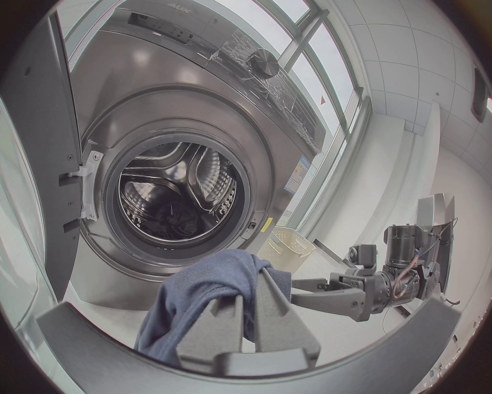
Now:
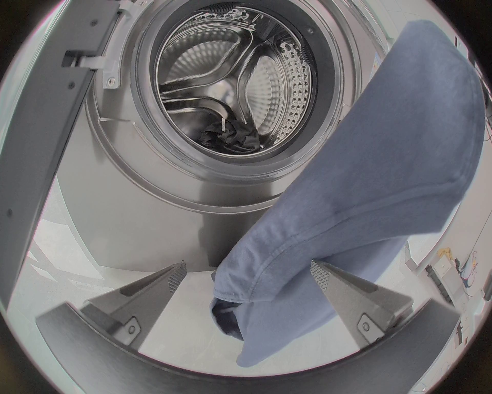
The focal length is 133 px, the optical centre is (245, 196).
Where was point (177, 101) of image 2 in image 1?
[142, 177]
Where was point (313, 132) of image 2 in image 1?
[227, 233]
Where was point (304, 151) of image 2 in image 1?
[220, 246]
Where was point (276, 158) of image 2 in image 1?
[201, 248]
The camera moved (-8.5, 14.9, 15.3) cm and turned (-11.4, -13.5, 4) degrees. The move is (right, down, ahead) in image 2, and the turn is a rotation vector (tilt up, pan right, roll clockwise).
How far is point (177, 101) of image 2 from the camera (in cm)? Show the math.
Match in image 1: (142, 177)
Lens distortion: too large to triangulate
Depth ~ 32.7 cm
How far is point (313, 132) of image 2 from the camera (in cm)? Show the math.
Match in image 1: (227, 233)
Lens distortion: too large to triangulate
Depth ~ 22.1 cm
